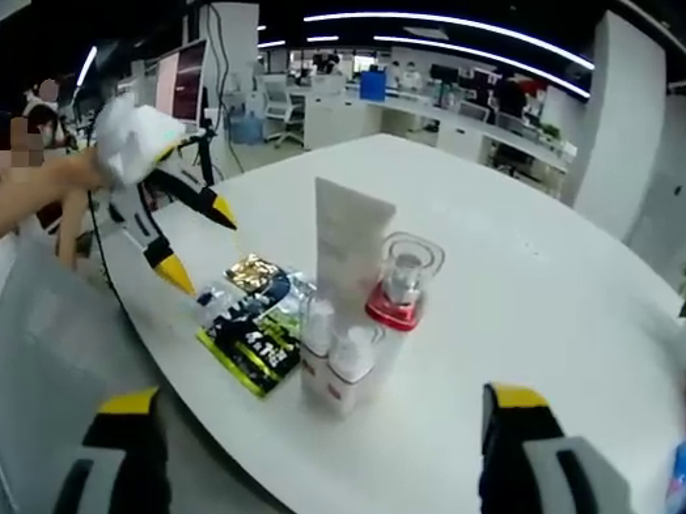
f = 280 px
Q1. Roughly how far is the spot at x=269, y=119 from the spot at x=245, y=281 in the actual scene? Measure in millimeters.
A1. About 3468 millimeters.

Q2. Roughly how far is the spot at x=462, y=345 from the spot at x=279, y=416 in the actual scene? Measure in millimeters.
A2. About 222 millimeters.

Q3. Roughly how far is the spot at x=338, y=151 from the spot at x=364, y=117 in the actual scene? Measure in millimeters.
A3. About 1974 millimeters.

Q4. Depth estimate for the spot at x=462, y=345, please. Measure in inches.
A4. About 11.7 inches.

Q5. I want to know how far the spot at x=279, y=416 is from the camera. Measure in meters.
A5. About 0.218 meters.

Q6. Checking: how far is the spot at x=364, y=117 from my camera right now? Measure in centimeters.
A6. About 250.2 centimeters.

